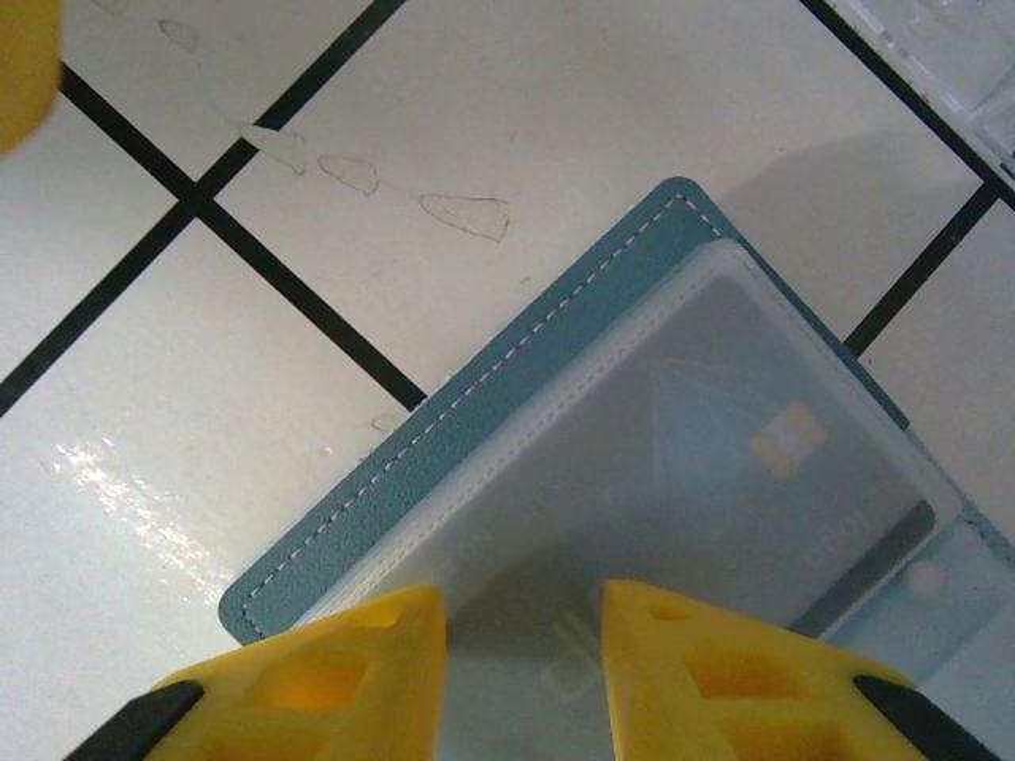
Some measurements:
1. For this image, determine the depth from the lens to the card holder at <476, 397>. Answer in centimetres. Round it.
Estimated at 10 centimetres.
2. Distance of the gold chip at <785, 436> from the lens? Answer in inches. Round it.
About 4 inches from the camera.
